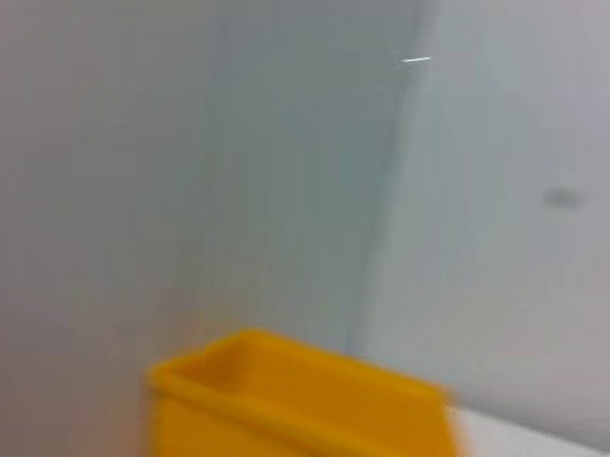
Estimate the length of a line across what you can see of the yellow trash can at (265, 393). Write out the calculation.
Physical span ≈ 22.4 cm
Edge pixels: (150, 393), (444, 393)
Apparent span = 444 - 150 = 294 px
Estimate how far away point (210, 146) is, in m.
0.467
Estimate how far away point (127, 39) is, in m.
0.371
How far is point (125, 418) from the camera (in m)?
0.458
